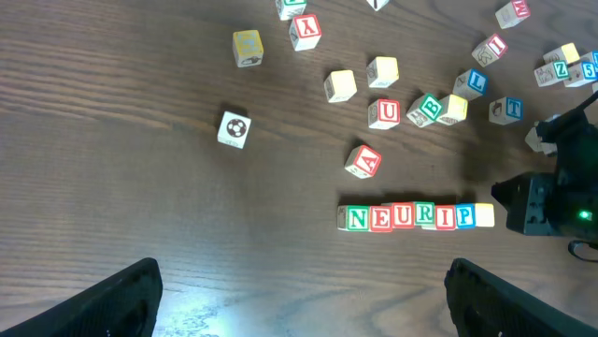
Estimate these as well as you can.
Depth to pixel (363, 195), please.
roughly 397 mm

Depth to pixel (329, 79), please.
roughly 385 mm

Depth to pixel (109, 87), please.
roughly 341 mm

